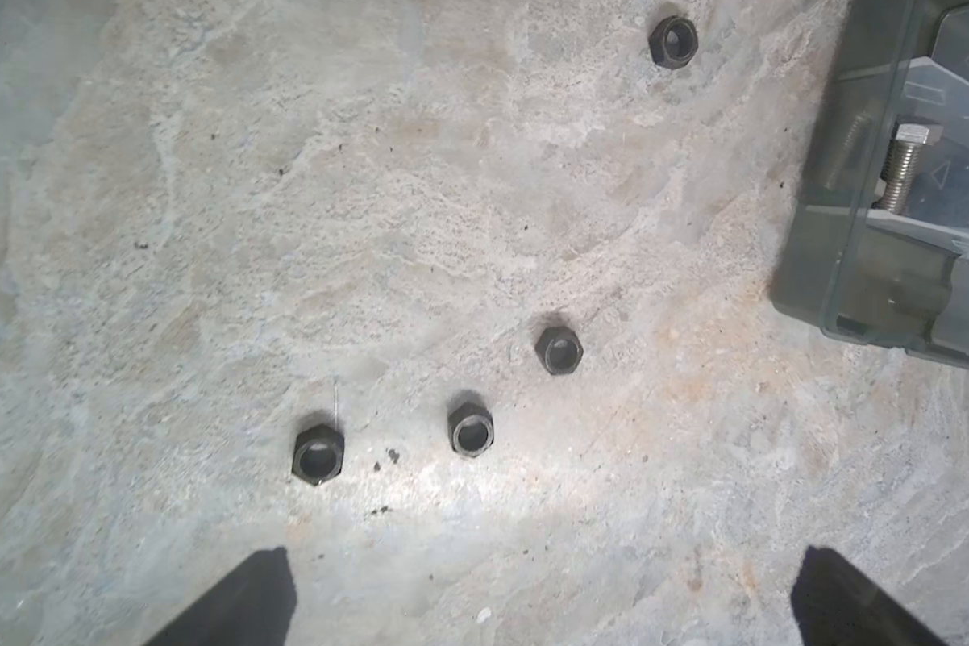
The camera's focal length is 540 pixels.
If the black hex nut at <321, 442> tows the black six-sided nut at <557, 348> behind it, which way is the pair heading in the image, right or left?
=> Left
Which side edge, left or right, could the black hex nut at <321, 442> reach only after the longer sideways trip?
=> Right
